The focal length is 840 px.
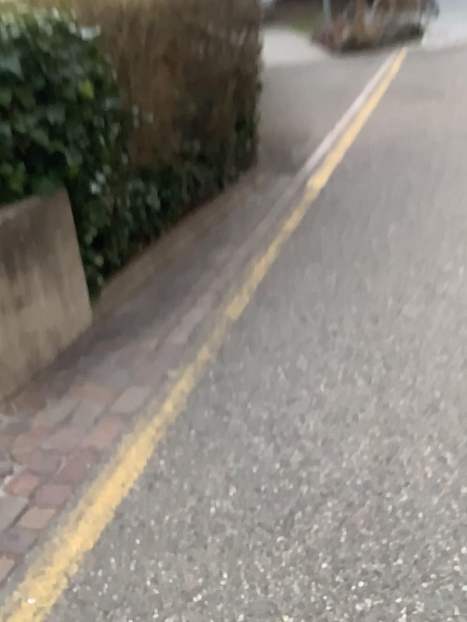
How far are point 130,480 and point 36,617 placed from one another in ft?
1.86

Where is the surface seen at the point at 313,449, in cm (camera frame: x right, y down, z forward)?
(25, 43, 264)

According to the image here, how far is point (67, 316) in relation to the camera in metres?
3.65

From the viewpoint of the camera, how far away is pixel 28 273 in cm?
340

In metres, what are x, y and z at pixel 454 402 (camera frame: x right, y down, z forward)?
(0.72, 0.30, 2.73)

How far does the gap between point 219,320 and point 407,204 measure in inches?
64.9

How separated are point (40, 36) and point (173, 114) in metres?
1.35

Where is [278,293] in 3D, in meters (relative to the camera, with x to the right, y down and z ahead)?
(0.21, -0.08, 3.89)

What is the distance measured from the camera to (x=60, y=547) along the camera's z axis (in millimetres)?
2384

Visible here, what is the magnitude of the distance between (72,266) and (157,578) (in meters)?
1.76

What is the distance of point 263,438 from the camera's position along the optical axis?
2755 mm

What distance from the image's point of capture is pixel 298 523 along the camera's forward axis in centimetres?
231

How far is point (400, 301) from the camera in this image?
3570mm

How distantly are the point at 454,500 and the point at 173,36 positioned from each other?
310 centimetres

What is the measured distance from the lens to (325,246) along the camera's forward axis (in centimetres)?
437

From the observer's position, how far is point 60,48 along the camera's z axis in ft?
11.4

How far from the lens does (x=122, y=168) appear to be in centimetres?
409
